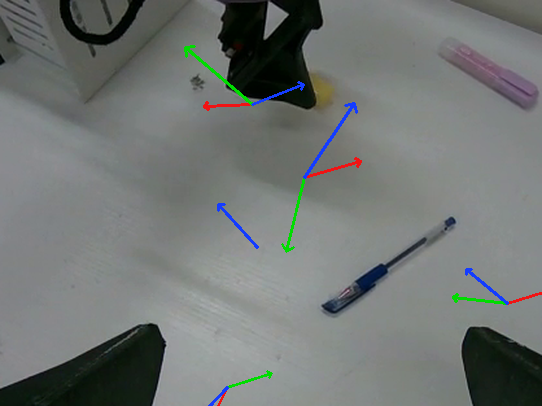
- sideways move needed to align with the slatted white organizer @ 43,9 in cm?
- left 22.1 cm
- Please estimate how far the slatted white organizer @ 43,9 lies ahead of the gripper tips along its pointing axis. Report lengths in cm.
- ~34.7 cm
